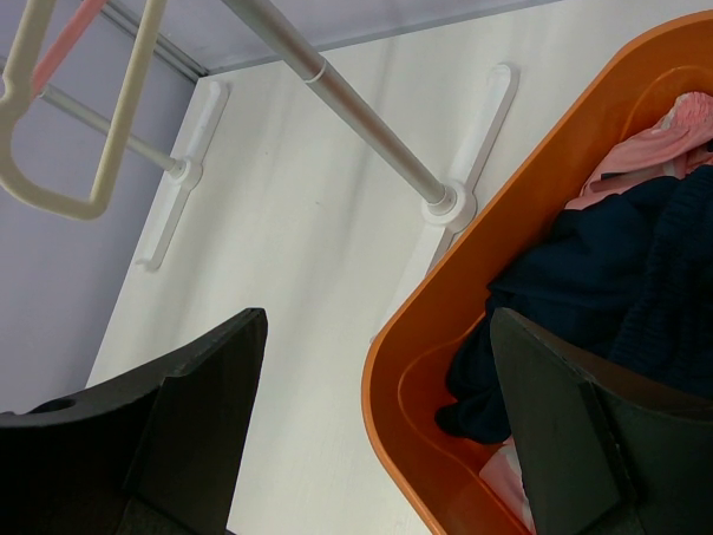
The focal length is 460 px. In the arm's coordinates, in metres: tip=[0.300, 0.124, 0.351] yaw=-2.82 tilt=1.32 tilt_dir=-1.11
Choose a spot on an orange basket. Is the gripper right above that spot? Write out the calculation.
Orange basket: at (701, 51)
Going straight down, the gripper lands at: (560, 407)
Gap right in the image ≈ 0.155 m
Gap up in the image ≈ 0.217 m
Image right, in the arm's axes = (cos(yaw), sin(yaw)) = (cos(-2.82), sin(-2.82)) = (-0.949, -0.316)
Image up, in the arm's axes = (-sin(yaw), cos(yaw)) = (0.316, -0.949)
Move = gap right × image right + gap up × image up = 0.155 × (-0.949, -0.316) + 0.217 × (0.316, -0.949) = (-0.079, -0.255) m
New position = tip + move = (0.300, 0.124) + (-0.079, -0.255) = (0.221, -0.131) m
Length of the move = √((-0.079)² + (-0.255)²) = 0.267 m
Lined up (within 0.02 m)? 0.267 ≥ 0.02, so no
